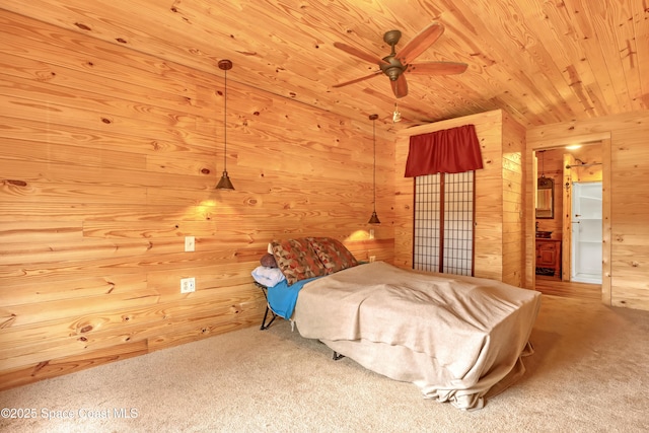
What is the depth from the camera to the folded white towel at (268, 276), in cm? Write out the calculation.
Opposite edges: (251, 274), (285, 279)
Real size across the view ~ 31.3 cm
Size in the image = sqrt((285 - 251)**2 + (279 - 274)**2) = 34 px
Focal length ~ 330 px
Distance = focal length * real size / size in the image = 330 * 31.3 / 34 = 303.8 cm
